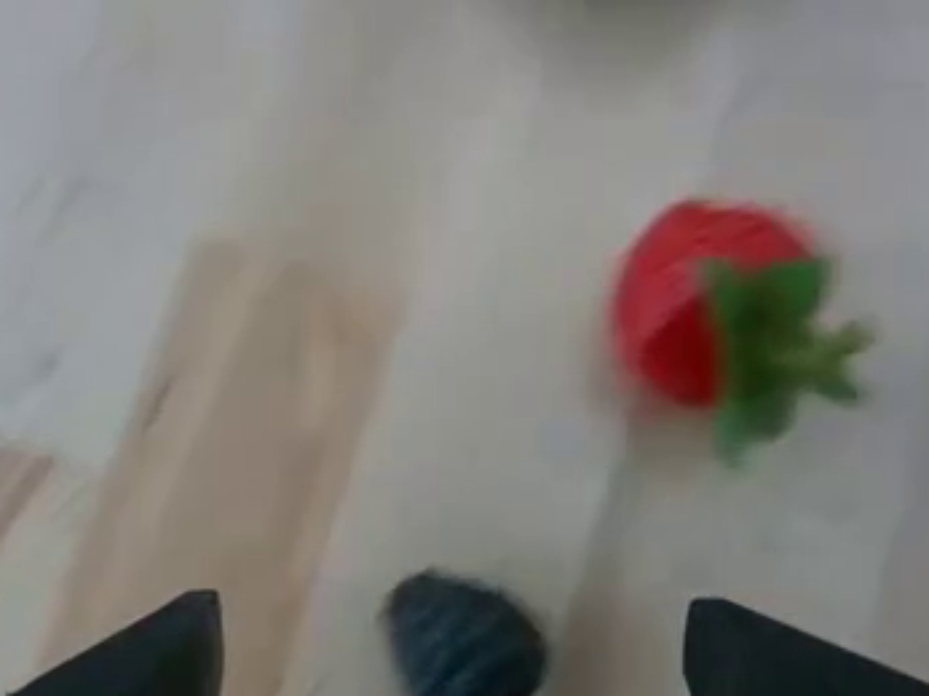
Distance from the claw tips to the red strawberry seen at (724, 346) is estimated at 5.9 cm.
